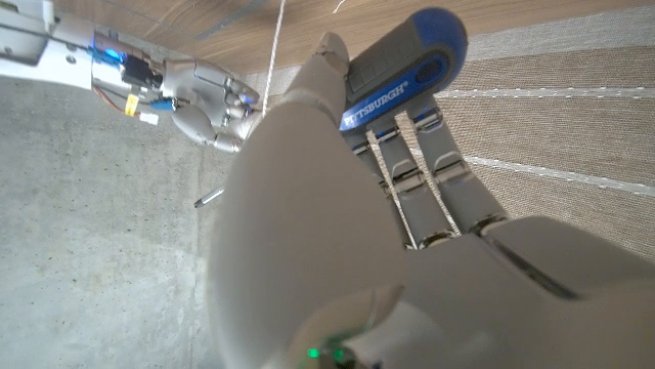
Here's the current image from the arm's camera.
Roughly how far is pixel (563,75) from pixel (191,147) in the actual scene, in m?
about 1.010 m
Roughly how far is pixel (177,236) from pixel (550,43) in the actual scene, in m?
about 1.116 m
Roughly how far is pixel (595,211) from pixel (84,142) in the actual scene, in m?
about 1.162 m
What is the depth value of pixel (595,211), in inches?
about 12.2 in
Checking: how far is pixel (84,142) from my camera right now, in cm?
about 67.4 cm
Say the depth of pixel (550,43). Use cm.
about 33.5 cm
